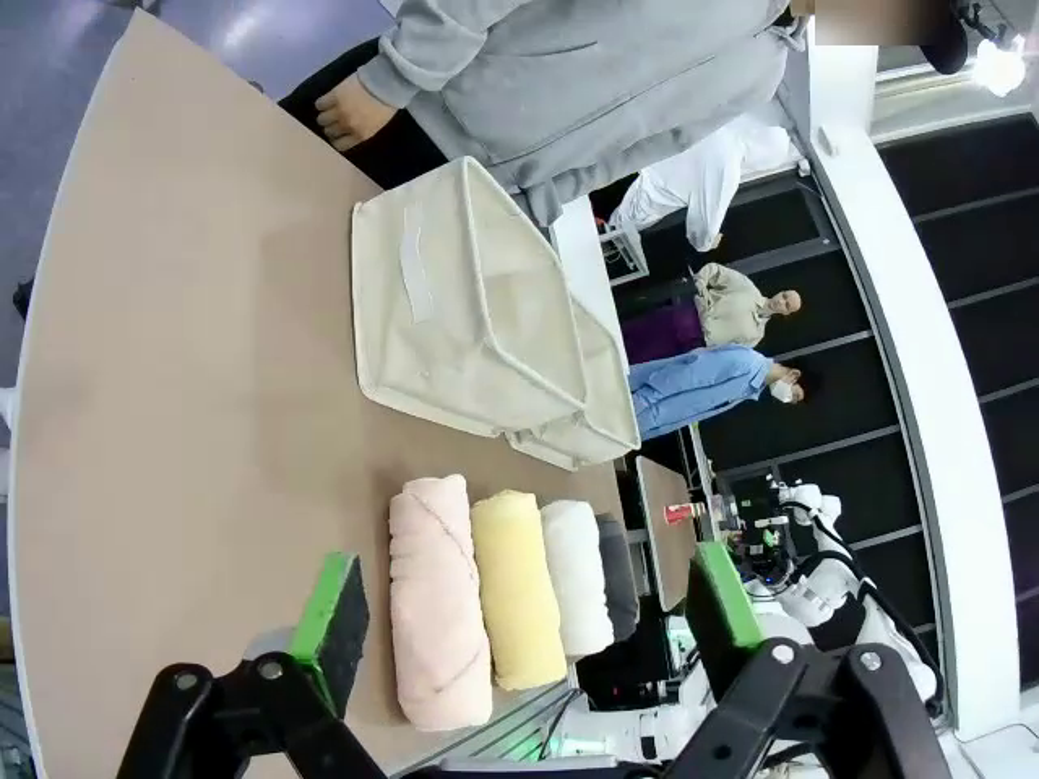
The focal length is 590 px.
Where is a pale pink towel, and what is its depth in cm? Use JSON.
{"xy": [442, 649], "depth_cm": 43.3}
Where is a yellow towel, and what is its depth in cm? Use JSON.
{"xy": [517, 599], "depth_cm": 58.9}
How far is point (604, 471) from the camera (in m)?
1.226
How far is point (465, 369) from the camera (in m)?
0.507
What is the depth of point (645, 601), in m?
2.015
